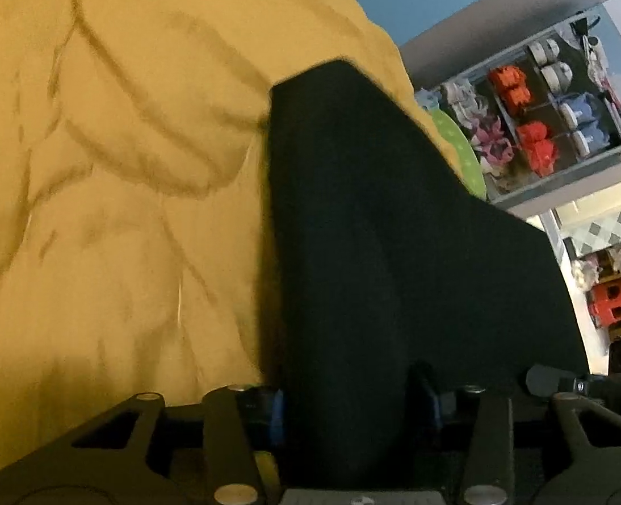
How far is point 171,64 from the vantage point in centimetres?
14.4

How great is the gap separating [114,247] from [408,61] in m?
1.379

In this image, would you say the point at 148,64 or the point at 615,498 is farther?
the point at 148,64

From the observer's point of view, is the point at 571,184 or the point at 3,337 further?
the point at 571,184

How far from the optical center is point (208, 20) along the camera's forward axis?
16.4 cm

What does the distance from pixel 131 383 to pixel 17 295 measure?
0.123 ft

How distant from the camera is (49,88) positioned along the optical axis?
0.107 m

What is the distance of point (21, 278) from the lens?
0.089m

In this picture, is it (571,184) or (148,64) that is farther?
(571,184)

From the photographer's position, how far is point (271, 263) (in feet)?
0.492

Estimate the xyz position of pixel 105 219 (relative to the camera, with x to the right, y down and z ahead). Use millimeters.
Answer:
(-59, -10, 111)

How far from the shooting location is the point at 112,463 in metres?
0.066

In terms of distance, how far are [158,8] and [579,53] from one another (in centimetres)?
141.1

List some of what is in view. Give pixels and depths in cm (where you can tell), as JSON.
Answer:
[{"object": "black pants", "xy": [382, 244]}, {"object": "yellow bedspread", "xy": [75, 147], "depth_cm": 11.0}]

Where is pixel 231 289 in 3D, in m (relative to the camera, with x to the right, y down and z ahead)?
(-0.025, 0.012, 0.134)

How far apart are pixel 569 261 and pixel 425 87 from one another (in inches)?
91.37

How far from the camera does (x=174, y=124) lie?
0.138 metres

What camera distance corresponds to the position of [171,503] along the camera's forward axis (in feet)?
0.190
